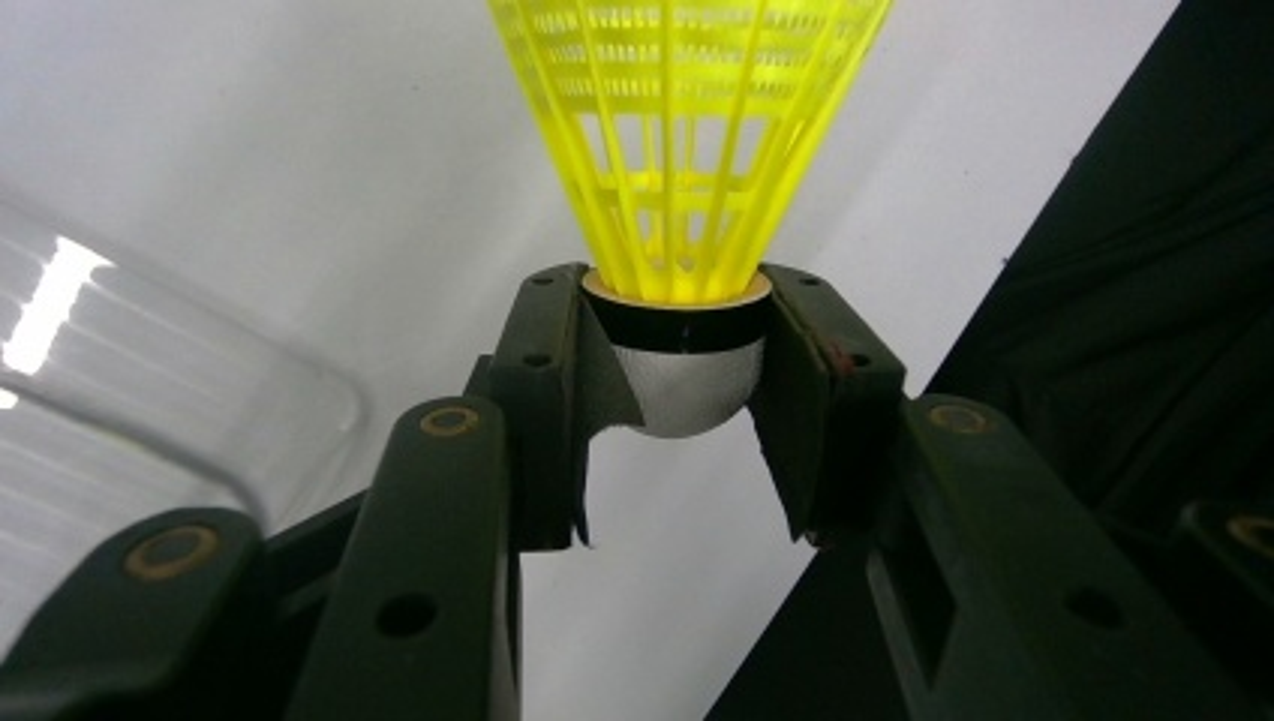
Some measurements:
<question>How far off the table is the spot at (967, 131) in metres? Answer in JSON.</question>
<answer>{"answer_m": 0.000}</answer>
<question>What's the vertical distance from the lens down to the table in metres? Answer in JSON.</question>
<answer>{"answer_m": 0.175}</answer>
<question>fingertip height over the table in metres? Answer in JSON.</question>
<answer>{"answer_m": 0.072}</answer>
